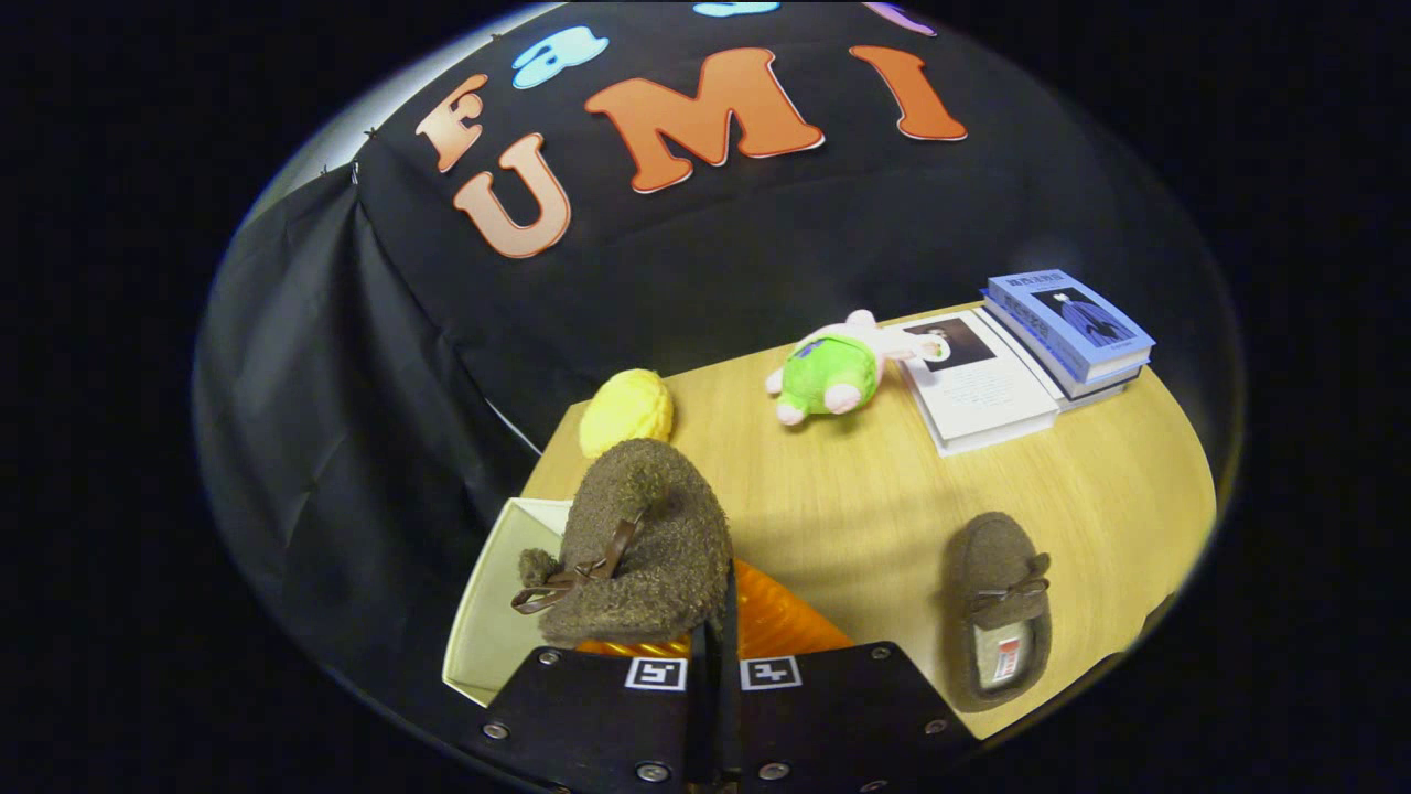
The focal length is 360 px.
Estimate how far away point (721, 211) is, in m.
0.546
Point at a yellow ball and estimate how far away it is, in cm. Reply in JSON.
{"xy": [626, 410], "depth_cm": 50.8}
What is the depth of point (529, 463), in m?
1.018
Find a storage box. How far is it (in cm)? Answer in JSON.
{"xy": [485, 618], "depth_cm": 21.0}
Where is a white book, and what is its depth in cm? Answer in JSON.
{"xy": [976, 381], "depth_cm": 36.1}
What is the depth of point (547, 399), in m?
0.943
